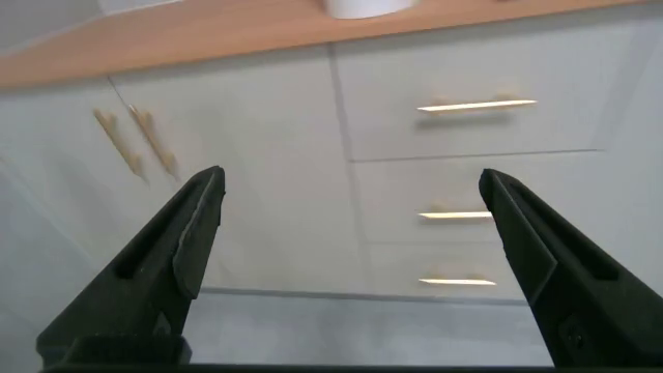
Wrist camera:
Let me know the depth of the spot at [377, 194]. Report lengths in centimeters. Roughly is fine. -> 68
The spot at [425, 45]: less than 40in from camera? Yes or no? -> yes
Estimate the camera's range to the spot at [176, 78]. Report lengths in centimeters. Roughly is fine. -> 58
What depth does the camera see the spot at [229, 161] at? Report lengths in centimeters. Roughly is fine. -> 68
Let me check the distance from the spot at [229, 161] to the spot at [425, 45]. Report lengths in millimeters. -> 420
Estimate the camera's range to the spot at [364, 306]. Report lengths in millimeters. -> 1000
